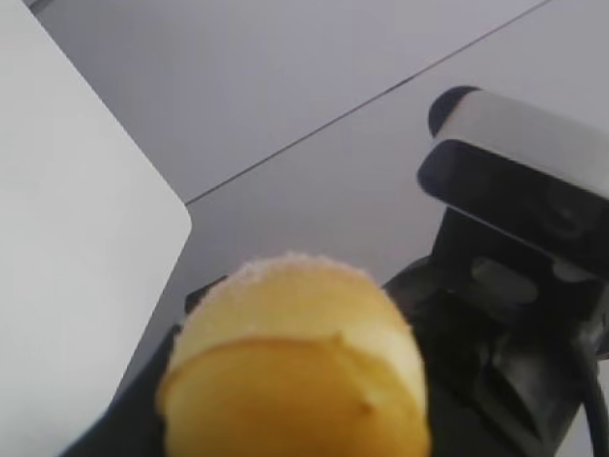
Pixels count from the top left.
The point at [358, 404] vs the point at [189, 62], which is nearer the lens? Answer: the point at [358, 404]
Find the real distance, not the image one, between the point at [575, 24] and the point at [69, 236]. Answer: about 68.3 centimeters
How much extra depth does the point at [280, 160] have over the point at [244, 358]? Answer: about 94.2 centimeters
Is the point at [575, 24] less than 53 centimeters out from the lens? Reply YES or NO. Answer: NO
